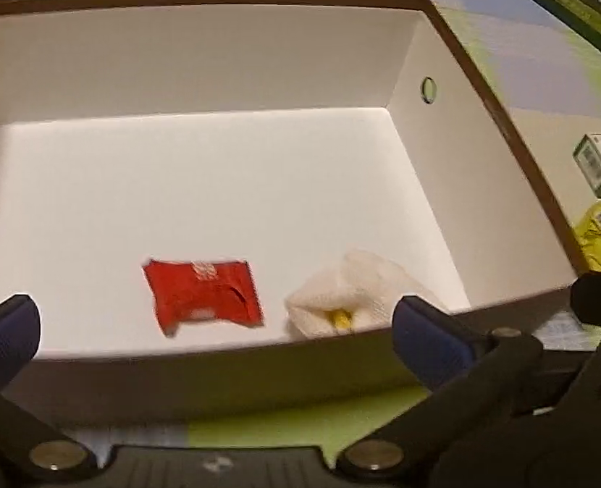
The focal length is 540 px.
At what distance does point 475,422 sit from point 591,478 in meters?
0.021

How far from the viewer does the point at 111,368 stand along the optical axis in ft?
0.643

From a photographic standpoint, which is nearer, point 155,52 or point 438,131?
point 155,52

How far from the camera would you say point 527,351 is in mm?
93

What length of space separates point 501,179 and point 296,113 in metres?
0.191

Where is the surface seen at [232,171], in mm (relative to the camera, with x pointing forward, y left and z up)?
(399, 51, 54)

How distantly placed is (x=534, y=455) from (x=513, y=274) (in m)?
0.279

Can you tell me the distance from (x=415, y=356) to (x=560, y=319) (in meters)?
0.311

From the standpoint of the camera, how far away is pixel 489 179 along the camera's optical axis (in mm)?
337

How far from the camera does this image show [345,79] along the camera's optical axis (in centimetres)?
42.7

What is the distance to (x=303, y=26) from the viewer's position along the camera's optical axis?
371 millimetres

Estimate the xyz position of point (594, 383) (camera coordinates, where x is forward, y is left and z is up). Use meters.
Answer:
(0.077, -0.049, -0.024)

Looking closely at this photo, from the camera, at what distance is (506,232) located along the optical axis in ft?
1.067

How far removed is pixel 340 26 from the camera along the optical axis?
0.379 meters

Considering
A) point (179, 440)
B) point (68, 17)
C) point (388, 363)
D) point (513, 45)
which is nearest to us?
point (388, 363)

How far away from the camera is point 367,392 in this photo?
313 millimetres

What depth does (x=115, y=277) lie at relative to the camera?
1.092ft

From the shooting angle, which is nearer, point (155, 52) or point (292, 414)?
point (292, 414)

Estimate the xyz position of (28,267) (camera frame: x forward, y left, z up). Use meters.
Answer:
(0.323, 0.177, -0.019)

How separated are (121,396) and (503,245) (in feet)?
0.794

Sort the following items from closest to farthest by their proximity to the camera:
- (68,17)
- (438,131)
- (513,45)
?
(68,17) → (438,131) → (513,45)

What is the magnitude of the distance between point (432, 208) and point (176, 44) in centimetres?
23.0
